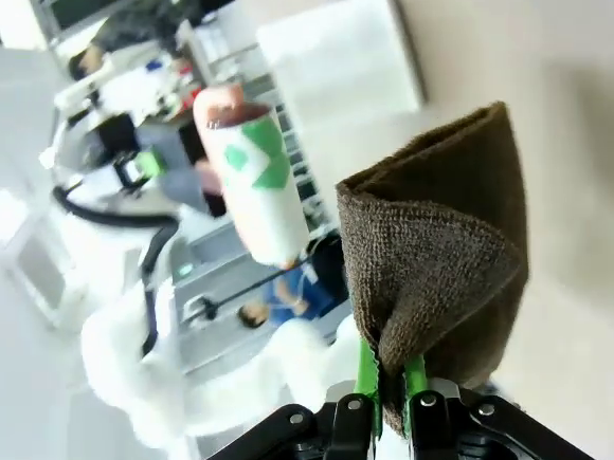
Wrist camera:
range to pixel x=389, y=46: 27 centimetres
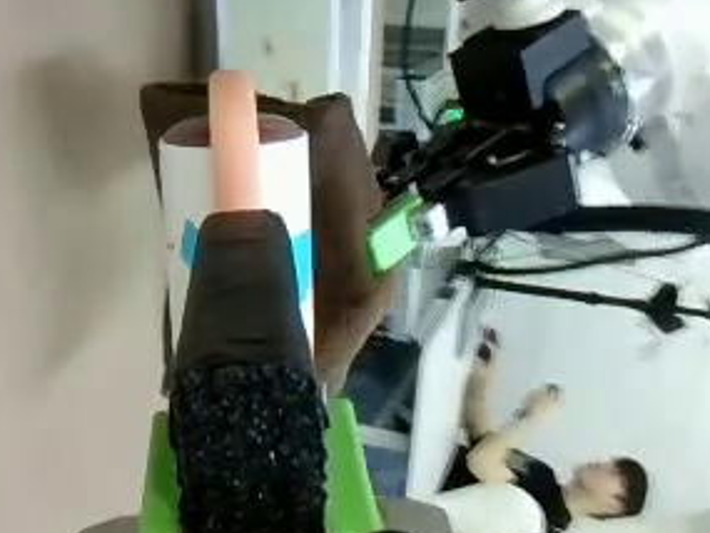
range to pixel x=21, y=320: 43 centimetres
